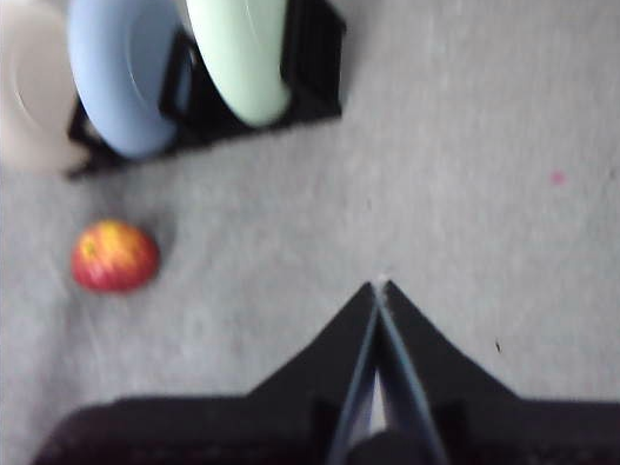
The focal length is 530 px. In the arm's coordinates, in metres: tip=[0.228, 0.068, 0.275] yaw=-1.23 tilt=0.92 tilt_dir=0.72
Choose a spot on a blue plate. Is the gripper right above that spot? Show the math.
Blue plate: pixel (122, 58)
Where the gripper would land: (552, 397)
Error right in the picture ≈ -0.304 m
Error up in the picture ≈ 0.272 m
Picture right, in the arm's axes = (cos(yaw), sin(yaw)) = (cos(-1.23), sin(-1.23)) = (0.334, -0.942)
Picture up, in the arm's axes = (-sin(yaw), cos(yaw)) = (0.942, 0.334)
Move = error right × picture right + error up × picture up = -0.304 × (0.334, -0.942) + 0.272 × (0.942, 0.334) = (0.155, 0.377) m
New position = tip + move = (0.228, 0.068) + (0.155, 0.377) = (0.383, 0.445) m
Length of the move = √(0.155² + 0.377²) = 0.408 m
Lined up (within 0.02 m)? 0.408 ≥ 0.02, so no
